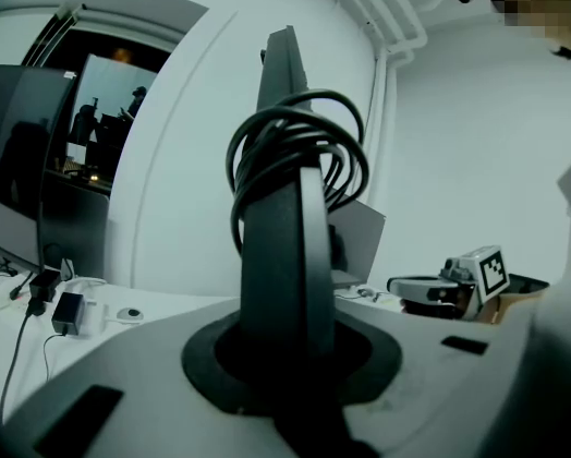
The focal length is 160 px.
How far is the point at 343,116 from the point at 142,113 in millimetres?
978

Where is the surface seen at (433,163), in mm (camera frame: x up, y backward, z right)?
(405, -806, 974)

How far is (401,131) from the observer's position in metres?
0.954

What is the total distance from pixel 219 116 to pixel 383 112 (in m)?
1.239

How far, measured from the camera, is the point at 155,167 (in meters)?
0.403

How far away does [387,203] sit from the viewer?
101.8 cm

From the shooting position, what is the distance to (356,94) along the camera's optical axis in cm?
82.8

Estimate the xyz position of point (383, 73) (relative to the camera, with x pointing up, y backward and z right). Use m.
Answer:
(1.217, -0.854, 0.797)

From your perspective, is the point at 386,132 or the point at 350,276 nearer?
the point at 350,276

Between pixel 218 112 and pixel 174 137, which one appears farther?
pixel 218 112

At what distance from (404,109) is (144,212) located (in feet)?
5.680

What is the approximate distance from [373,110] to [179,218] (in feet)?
4.333

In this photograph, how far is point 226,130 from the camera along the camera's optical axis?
1.619 feet

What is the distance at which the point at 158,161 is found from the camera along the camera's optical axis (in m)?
0.404

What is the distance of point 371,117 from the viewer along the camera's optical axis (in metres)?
0.908

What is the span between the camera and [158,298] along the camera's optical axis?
1.326ft

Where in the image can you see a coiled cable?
[300, 154]

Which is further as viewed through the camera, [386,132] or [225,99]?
[386,132]
